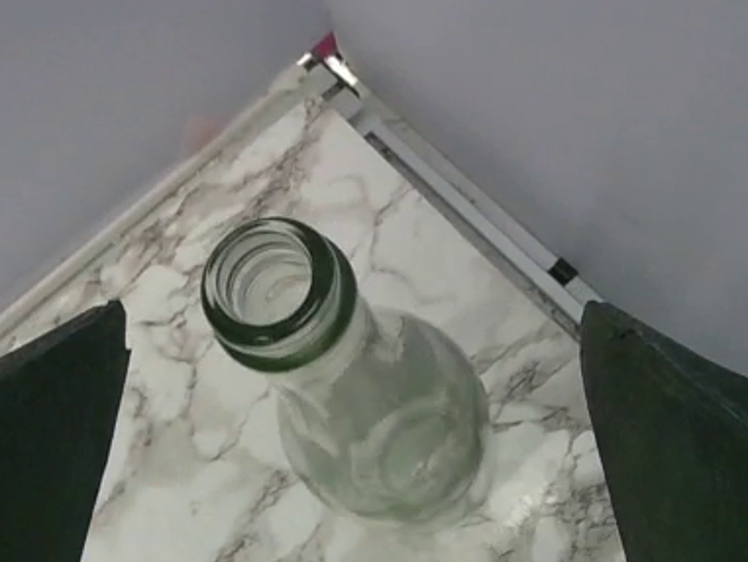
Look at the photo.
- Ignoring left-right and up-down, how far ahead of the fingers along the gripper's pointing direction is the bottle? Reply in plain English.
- Estimated 2.9 cm.
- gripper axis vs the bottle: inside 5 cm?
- No
